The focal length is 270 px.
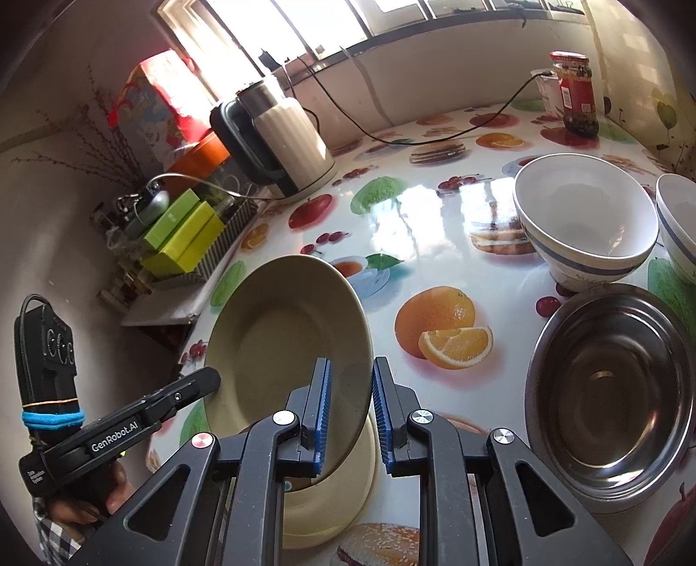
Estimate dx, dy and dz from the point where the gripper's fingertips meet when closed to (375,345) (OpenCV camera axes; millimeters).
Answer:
(21, 3, 81)

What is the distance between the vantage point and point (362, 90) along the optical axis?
18.59 inches

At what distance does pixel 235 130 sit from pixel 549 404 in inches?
18.32

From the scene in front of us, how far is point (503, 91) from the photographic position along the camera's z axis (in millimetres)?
372

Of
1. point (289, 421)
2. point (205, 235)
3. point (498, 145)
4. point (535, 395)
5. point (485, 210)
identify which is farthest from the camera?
point (205, 235)

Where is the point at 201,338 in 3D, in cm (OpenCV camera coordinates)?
(-21.6, 6.4, 35.0)

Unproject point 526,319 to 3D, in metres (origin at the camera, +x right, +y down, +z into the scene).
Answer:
(0.128, 0.017, 0.159)

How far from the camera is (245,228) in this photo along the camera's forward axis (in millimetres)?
546

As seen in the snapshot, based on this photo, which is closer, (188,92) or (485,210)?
(485,210)

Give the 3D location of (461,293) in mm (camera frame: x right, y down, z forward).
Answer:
(91, -1, 199)

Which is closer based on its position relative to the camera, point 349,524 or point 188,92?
point 349,524

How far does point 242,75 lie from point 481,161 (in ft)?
2.065

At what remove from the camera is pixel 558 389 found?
11.0 centimetres

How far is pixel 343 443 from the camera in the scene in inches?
4.17

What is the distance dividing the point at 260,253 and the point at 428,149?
321mm

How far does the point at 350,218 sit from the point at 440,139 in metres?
0.235

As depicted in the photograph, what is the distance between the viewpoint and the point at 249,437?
0.068 metres

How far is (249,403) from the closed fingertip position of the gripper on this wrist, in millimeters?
81

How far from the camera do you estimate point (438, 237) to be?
0.814 ft

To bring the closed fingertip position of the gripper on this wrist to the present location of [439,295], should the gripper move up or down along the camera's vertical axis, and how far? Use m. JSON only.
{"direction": "up", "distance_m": 0.036}

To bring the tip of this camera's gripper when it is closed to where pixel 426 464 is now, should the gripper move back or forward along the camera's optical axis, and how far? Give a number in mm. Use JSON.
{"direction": "back", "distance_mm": 64}

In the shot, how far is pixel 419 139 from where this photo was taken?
0.417 m

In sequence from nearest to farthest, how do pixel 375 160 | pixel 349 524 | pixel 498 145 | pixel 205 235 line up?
pixel 349 524
pixel 498 145
pixel 375 160
pixel 205 235

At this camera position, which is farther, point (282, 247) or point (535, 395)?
point (282, 247)

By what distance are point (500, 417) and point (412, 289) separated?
0.423 ft

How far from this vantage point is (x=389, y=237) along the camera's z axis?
283 mm

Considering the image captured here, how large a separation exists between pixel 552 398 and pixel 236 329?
21.6cm
